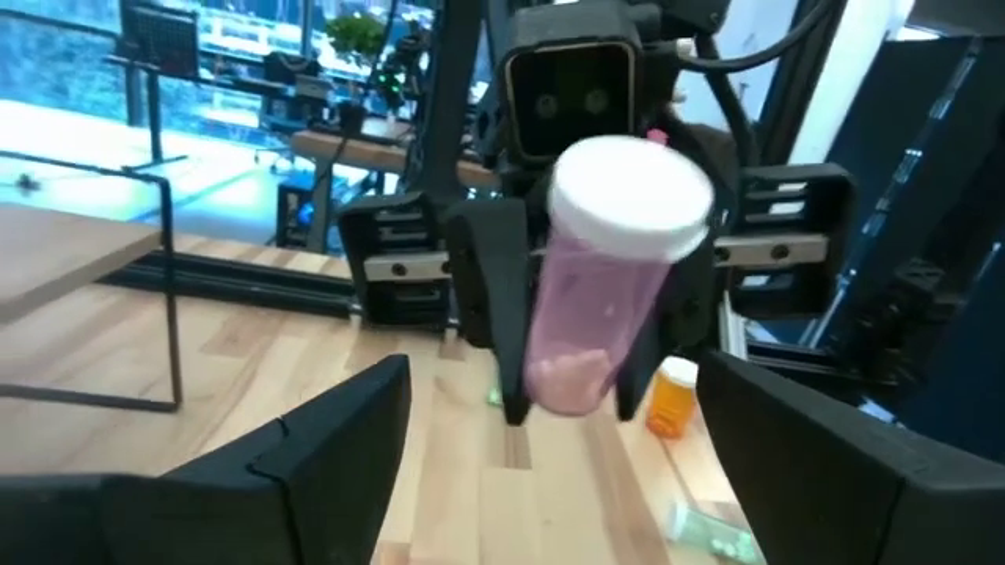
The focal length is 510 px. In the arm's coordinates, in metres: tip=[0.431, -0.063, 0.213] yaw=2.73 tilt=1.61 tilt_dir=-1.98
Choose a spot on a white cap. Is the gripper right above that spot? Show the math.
White cap: pixel (628, 198)
Going straight down, the gripper lands at: (554, 375)
Offset right in the picture: about 0.003 m
Offset up in the picture: about -0.010 m (as if seen from straight overhead; perspective puts the point's pixel above the landing spot)
Picture right, in the arm's axes = (cos(yaw), sin(yaw)) = (cos(2.73), sin(2.73)) = (-0.916, 0.400)
Picture up, in the arm's axes = (-sin(yaw), cos(yaw)) = (-0.400, -0.916)
Move = offset right * picture right + offset up * picture up = 0.003 * (-0.916, 0.400) + (-0.010) * (-0.400, -0.916) = (0.001, 0.010) m
New position = tip + move = (0.431, -0.063) + (0.001, 0.010) = (0.432, -0.053) m
Distance to move = sqrt(0.001^2 + 0.010^2) = 0.010 m
Lined up (within 0.02 m)? 0.010 < 0.02, so yes
